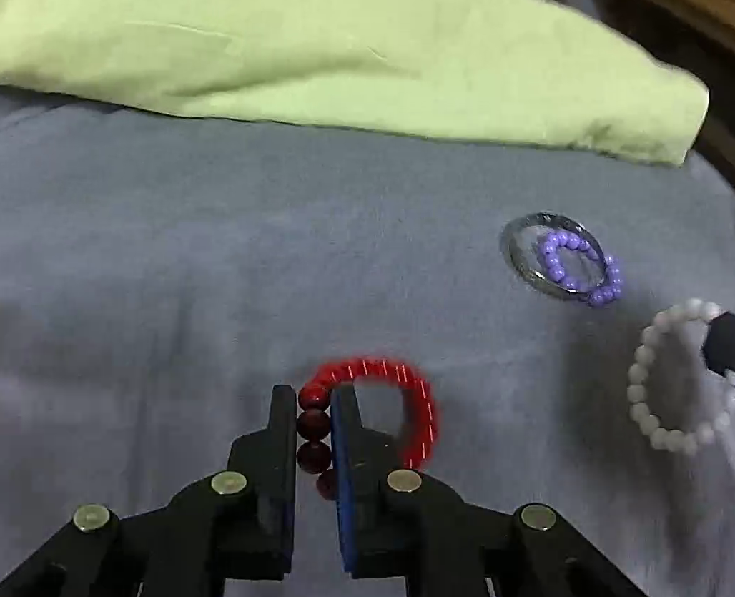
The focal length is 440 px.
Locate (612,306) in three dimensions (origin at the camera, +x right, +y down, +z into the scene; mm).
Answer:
(147, 6, 233)

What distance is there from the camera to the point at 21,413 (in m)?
0.13

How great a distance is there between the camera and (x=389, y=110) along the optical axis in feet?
0.99

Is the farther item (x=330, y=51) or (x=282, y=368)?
(x=330, y=51)

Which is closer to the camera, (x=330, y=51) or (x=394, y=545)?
(x=394, y=545)

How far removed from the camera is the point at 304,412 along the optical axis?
0.12m

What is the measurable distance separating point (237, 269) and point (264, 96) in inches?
6.03

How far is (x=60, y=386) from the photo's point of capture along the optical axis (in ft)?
0.48

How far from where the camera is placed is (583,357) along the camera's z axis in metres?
0.20

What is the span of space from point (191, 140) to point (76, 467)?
0.708ft

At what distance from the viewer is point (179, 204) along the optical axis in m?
0.22

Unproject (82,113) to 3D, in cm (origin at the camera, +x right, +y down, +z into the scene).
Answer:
(-21.3, -14.2, 26.0)

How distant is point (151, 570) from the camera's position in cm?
5.2

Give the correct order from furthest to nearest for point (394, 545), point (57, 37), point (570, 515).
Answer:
point (57, 37) > point (570, 515) > point (394, 545)

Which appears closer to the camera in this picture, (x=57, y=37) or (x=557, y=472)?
(x=557, y=472)

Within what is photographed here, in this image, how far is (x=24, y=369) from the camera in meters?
0.14

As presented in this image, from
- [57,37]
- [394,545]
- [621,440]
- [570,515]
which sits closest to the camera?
[394,545]

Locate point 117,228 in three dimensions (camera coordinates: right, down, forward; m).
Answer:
(-0.131, -0.037, 0.203)

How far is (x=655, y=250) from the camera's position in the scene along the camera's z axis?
28.5 cm

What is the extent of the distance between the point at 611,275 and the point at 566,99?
17.6cm

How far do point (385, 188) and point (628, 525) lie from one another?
0.741 ft

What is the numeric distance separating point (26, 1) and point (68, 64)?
2.69 inches

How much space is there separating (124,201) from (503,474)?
0.769 feet
